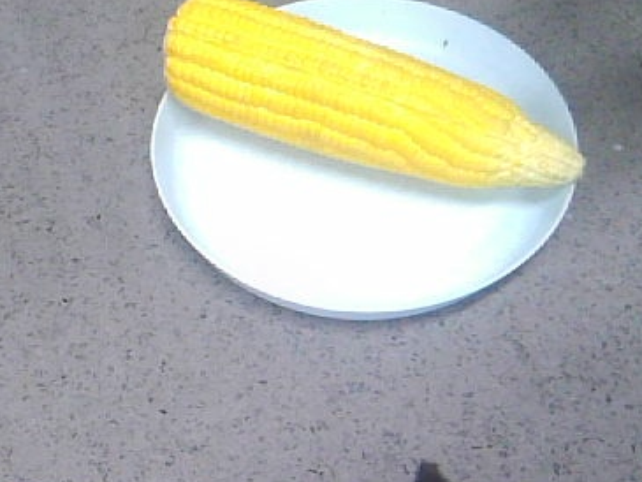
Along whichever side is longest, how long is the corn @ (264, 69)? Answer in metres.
Best guess, 0.181 m.
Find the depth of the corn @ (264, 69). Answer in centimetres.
35.8 cm from the camera.
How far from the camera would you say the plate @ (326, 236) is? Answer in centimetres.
37.2 cm from the camera.
